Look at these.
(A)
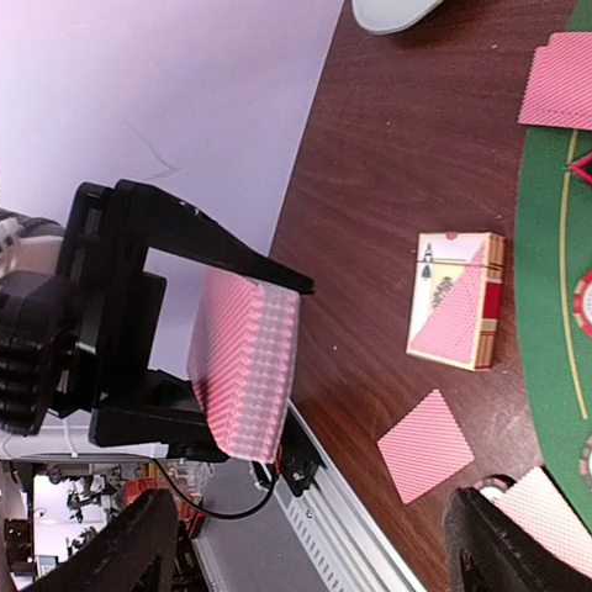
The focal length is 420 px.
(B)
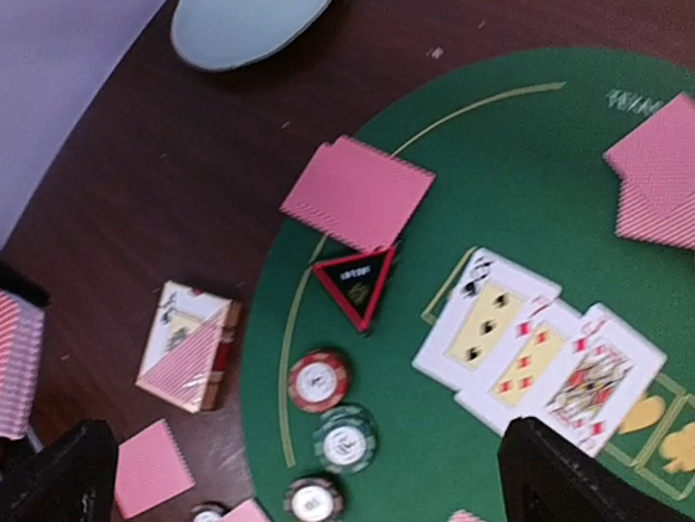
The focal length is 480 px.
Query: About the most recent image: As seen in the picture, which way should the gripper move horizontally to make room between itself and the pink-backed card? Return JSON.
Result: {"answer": "right"}
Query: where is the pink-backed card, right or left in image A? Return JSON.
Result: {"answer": "right"}
